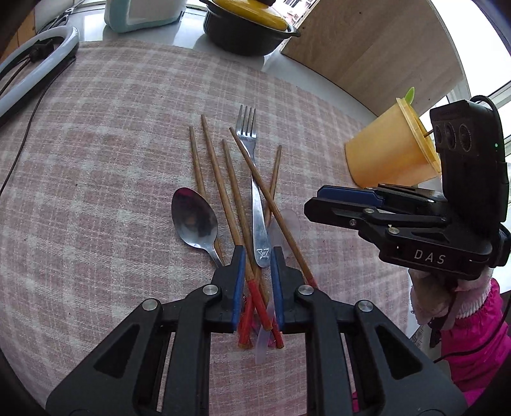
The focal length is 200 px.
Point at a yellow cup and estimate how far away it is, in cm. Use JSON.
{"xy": [392, 150], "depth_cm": 21.9}
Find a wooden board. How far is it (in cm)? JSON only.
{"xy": [377, 57], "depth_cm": 33.0}
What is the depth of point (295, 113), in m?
0.28
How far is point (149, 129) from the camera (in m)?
0.17
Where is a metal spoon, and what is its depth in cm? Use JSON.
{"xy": [194, 220], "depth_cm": 15.1}
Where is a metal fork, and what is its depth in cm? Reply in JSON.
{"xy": [255, 192], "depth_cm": 18.7}
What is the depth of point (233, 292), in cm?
7.9
